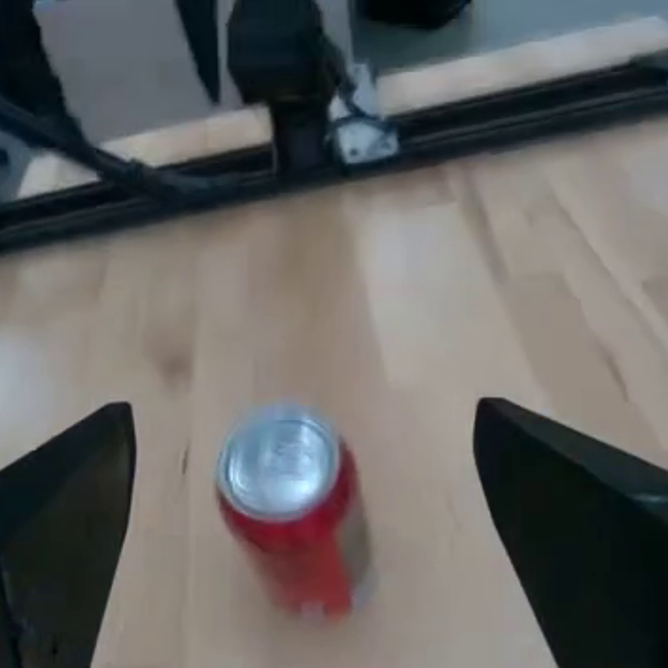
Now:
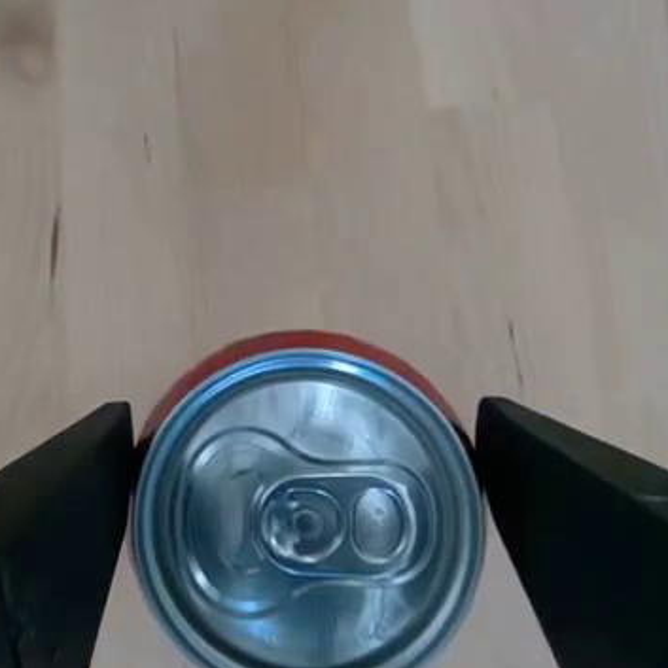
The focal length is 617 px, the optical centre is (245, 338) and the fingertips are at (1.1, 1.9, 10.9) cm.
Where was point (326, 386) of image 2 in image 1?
[294, 425]
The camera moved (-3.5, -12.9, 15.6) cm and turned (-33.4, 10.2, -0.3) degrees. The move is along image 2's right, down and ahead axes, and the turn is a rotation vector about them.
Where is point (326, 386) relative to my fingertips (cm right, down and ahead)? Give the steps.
Same point in image 1: (294, 425)
Lens distortion: small
Corrected for the turn = (294, 425) rotated by (33.4, -10.2, 0.3) degrees = (180, 44)
Disparity in y = 44 - 386 = -342 px
Pixels from centre = 44 - 338 = -294 px
Depth = (focal length * move down - pixels from centre * move ahead) / disparity = (617 * (-12.9) - (-294) * 15.6) / (-342) = (-7959.3 - (-4586.4)) / (-342) = -3372.9 / (-342) = 9.9 cm
Right of the camera = (x - centre x) * depth / focal length = (326 - 245) * 9.9 / 617 = 1.3 cm
Down from the camera = (y - centre y) * depth / focal length = (386 - 338) * 9.9 / 617 = 0.8 cm
From the fingertips = (right, down, depth) - fingertips = (1.3, 0.8, 9.9) - (1.1, 1.9, 10.9) = (0.2, -1.1, -1.0) cm
Is that point where the fingertips would close? maybe
